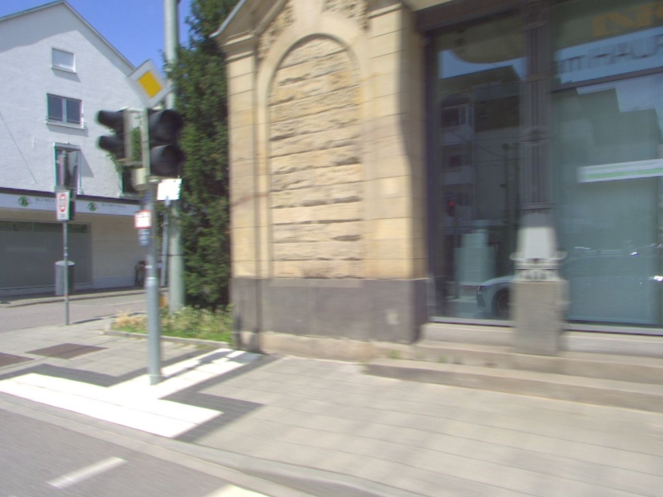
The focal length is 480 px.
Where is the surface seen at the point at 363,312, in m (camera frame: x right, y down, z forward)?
(0.40, 0.76, 5.91)

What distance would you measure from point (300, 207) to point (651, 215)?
4126 mm

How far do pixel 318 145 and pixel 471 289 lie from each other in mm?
2739

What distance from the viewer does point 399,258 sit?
564 centimetres

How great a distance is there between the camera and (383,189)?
576cm

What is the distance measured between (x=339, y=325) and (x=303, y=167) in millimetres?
2093

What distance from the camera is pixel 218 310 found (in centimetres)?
919

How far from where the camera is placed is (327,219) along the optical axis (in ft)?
20.7

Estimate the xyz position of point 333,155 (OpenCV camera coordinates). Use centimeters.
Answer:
(4, -117, 627)

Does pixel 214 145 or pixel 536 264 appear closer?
pixel 536 264

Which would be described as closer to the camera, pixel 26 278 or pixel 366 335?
pixel 366 335

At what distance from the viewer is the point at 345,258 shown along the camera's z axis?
243 inches

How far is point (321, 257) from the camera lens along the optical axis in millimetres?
6354

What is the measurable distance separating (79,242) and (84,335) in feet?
43.0

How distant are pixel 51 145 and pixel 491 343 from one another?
25.7 metres

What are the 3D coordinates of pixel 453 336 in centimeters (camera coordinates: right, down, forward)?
(144, 99, 554)

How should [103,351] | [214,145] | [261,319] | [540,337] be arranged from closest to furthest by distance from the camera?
[540,337] → [261,319] → [103,351] → [214,145]

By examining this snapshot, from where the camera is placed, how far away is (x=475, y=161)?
9947 mm

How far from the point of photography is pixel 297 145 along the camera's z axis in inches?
261

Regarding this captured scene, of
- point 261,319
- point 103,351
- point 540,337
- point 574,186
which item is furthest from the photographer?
point 103,351

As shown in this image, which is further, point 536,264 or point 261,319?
point 261,319

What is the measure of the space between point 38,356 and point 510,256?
27.7 feet

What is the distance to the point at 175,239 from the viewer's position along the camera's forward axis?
9.19m
